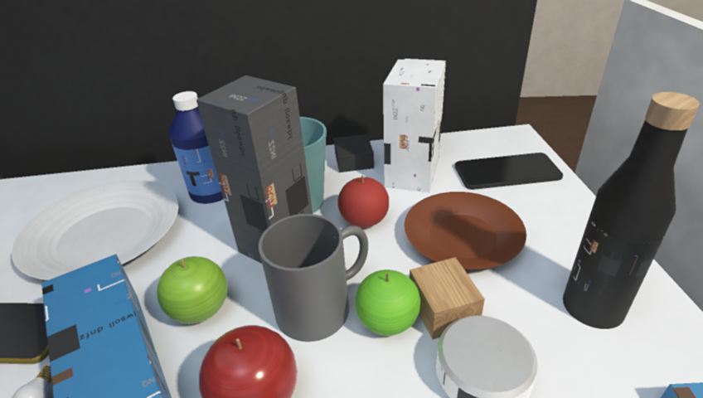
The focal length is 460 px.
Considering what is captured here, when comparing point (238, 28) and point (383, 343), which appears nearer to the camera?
point (383, 343)

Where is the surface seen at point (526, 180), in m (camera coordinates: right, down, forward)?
(0.249, -0.027, 0.649)

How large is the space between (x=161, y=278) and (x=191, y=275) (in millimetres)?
36

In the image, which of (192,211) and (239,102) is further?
(192,211)

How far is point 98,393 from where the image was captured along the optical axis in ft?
1.151

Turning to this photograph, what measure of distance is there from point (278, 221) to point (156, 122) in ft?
1.506

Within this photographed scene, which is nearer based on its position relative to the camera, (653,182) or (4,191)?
(653,182)

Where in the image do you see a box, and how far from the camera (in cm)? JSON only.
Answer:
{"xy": [413, 123], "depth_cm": 59.2}

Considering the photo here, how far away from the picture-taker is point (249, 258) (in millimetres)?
562

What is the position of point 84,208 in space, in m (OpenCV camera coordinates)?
(-0.381, 0.014, 0.649)

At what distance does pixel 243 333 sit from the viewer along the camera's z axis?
38.2 centimetres

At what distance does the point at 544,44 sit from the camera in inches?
99.18

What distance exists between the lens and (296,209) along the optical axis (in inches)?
20.65

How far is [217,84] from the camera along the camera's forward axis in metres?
0.766

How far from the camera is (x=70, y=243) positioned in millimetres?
597

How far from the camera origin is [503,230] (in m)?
0.564

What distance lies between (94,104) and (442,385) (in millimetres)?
703

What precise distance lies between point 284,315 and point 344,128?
469 mm

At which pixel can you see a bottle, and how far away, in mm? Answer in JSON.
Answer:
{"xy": [194, 151], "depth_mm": 606}

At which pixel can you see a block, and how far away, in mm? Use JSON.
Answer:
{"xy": [445, 294], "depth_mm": 447}
